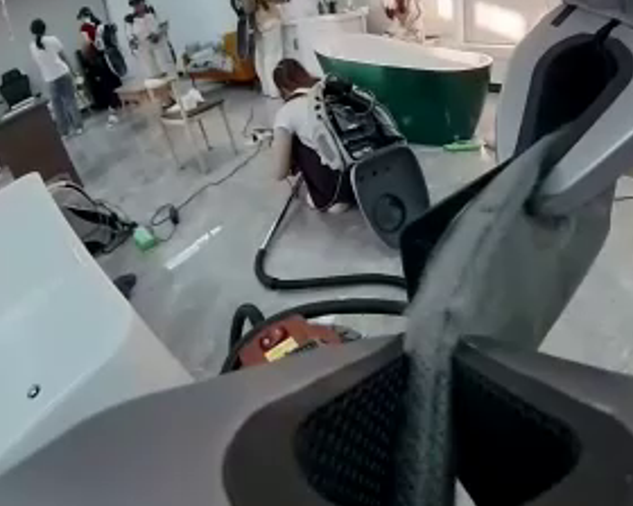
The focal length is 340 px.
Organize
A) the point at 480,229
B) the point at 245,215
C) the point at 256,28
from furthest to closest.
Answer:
the point at 256,28 > the point at 245,215 > the point at 480,229

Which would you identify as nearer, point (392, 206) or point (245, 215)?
point (392, 206)

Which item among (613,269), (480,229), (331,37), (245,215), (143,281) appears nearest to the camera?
(480,229)

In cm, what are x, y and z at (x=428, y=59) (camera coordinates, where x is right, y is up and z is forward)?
(63.7, 117.2, 177.1)

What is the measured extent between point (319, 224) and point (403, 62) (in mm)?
1099

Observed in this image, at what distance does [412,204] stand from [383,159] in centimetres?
24.4

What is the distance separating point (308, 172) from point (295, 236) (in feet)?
1.00

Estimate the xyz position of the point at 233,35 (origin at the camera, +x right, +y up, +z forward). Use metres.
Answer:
(-1.316, 2.936, 4.274)

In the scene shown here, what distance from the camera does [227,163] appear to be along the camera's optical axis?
244.8cm

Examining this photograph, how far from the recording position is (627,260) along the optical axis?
0.98 metres

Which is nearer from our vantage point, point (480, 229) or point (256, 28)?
point (480, 229)

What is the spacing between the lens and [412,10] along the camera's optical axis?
2562mm

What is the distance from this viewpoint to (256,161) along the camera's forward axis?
2380mm

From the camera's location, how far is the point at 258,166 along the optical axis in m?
2.30

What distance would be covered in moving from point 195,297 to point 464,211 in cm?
151.9

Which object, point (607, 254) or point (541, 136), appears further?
point (607, 254)

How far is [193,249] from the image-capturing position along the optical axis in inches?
69.37

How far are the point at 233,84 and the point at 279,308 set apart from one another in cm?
406.2

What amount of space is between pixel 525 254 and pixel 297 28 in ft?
12.59

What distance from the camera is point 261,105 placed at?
11.113ft

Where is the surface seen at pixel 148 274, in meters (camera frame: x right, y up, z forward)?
(-0.811, -0.122, 1.697)

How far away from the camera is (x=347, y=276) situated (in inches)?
53.14

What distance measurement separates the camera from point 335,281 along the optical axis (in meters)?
1.35
